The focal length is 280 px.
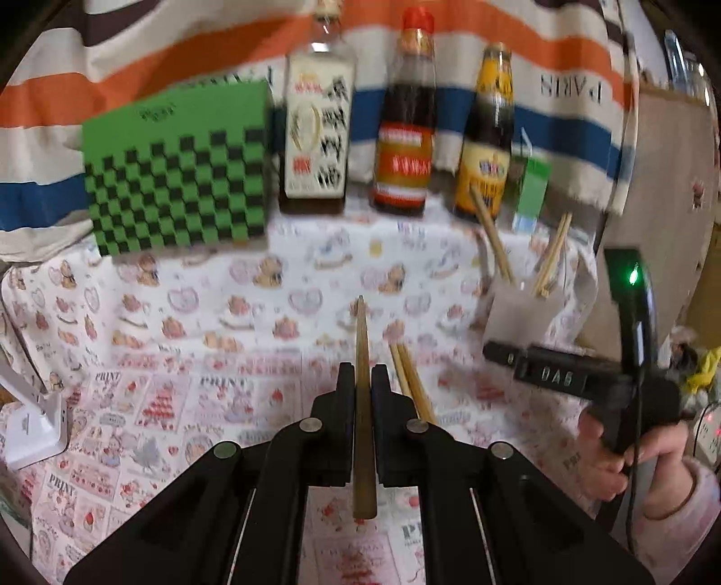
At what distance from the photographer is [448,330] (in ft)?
1.213

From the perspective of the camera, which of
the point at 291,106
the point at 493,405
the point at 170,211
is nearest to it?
the point at 170,211

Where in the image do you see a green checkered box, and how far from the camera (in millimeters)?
(180, 167), 164 millimeters

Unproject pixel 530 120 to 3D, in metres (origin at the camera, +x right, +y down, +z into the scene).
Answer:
(0.256, -0.268, 0.287)

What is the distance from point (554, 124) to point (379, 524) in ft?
1.741

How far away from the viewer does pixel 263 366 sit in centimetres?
28.9

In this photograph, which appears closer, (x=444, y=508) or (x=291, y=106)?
(x=444, y=508)

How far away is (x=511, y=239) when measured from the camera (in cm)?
31.3

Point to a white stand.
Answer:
[32,419]

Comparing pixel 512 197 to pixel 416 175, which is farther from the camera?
pixel 512 197

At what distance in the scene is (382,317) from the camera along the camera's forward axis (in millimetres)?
329

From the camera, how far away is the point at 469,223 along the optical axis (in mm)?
309

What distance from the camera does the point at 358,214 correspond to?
289mm

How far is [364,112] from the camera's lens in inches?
9.84

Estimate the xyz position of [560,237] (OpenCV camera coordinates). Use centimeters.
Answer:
(28.7, -8.9, 31.0)

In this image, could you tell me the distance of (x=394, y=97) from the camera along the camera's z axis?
0.230m

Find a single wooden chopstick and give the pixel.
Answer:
(362, 360)

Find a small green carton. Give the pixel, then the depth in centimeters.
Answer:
(532, 189), 29.5 centimeters

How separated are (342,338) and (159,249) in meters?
0.229

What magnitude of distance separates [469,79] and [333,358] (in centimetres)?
37.5

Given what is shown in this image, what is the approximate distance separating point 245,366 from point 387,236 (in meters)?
0.207
